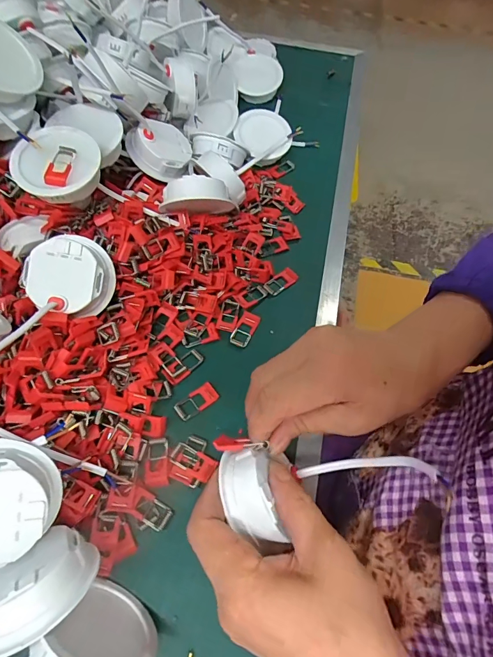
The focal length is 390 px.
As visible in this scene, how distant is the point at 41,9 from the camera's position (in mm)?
431

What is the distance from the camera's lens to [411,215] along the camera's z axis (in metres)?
1.548

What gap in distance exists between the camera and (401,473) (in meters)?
0.294

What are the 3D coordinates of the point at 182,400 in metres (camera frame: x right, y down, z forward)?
(-0.055, 0.061, 0.328)

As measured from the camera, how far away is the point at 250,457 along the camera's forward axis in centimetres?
23.4

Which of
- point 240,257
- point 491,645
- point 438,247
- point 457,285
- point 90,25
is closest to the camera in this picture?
point 491,645

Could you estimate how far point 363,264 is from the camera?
4.664 feet

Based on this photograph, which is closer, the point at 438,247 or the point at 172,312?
the point at 172,312

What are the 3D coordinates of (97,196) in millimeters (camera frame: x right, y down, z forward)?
(-142, -125, 367)

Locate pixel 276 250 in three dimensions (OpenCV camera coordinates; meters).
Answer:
(0.032, -0.085, 0.419)

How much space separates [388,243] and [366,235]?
90mm

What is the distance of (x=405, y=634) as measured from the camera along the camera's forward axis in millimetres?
252

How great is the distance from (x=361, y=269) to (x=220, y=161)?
1119mm

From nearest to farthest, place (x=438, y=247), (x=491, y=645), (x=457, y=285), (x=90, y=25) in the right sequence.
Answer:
(x=491, y=645) < (x=457, y=285) < (x=90, y=25) < (x=438, y=247)

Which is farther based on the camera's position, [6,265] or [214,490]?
[6,265]

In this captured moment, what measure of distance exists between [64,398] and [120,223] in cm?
16.3

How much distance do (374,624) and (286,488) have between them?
0.072 meters

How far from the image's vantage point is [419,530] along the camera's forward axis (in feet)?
0.857

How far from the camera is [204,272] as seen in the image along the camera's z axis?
370mm

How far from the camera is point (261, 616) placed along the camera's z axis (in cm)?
17.3

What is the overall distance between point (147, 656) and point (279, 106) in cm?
62.1

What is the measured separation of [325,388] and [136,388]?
16.8 centimetres

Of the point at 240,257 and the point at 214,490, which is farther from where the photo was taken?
the point at 240,257
